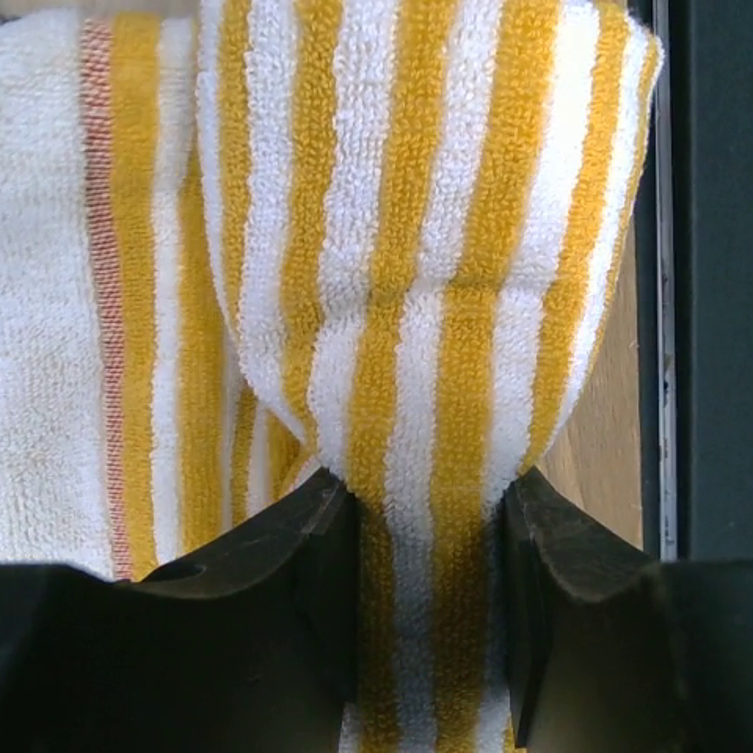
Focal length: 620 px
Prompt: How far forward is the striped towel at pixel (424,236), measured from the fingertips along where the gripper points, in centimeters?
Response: About 0.6 centimeters

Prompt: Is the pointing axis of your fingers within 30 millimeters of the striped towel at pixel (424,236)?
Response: No

